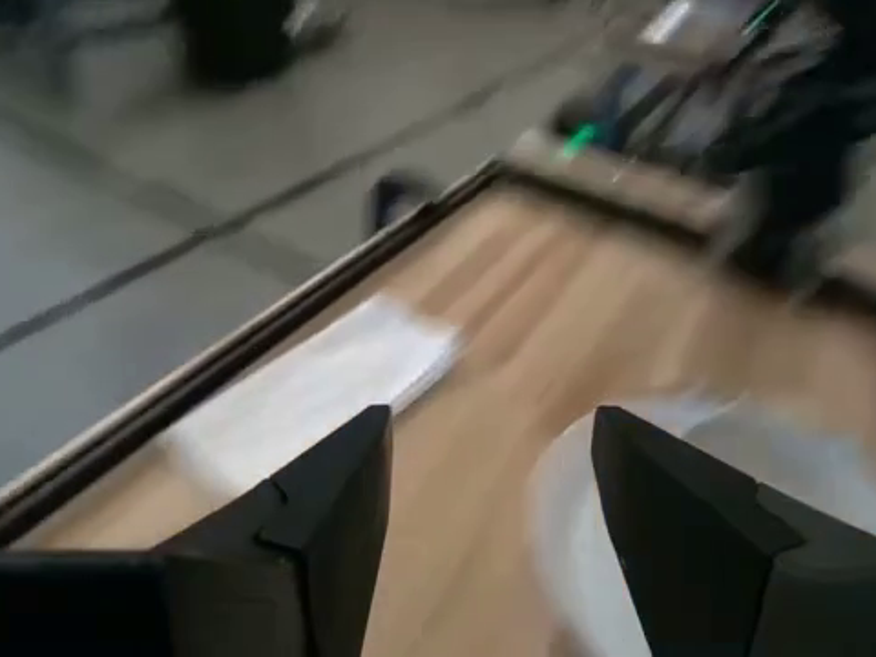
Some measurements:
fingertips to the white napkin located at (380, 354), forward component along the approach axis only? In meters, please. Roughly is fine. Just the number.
0.40
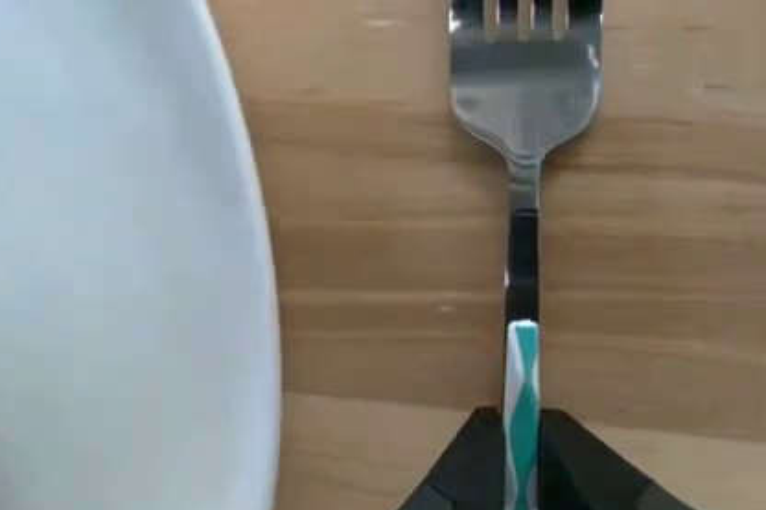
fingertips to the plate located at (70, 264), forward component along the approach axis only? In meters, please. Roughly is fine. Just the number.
0.02
